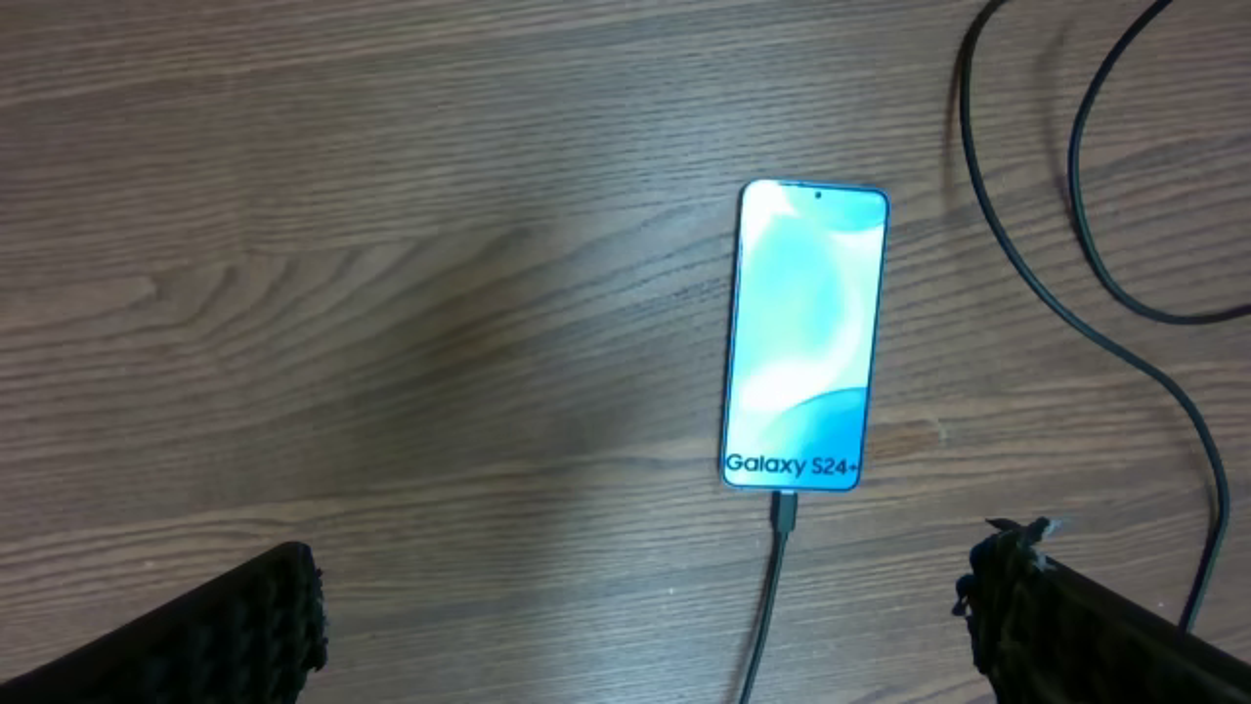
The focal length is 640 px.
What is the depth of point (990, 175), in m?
0.330
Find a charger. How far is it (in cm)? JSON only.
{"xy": [780, 519], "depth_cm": 34.0}
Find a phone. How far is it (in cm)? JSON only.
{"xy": [804, 333], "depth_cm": 32.6}
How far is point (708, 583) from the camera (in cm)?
34.8
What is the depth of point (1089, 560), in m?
0.361
